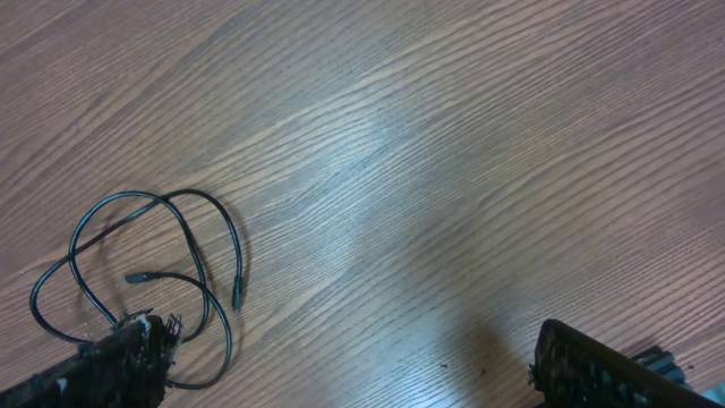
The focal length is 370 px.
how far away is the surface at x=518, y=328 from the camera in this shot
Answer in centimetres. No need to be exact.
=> The camera is 36 cm from the surface at x=518, y=328.
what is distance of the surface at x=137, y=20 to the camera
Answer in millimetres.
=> Roughly 381 mm from the viewpoint.
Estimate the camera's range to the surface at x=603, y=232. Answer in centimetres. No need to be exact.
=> Roughly 35 cm.
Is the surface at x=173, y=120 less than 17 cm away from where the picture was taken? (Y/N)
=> N.
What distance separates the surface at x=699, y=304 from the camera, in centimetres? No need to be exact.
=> The depth is 35 cm.
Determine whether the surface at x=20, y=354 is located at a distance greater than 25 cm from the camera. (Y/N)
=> Y.
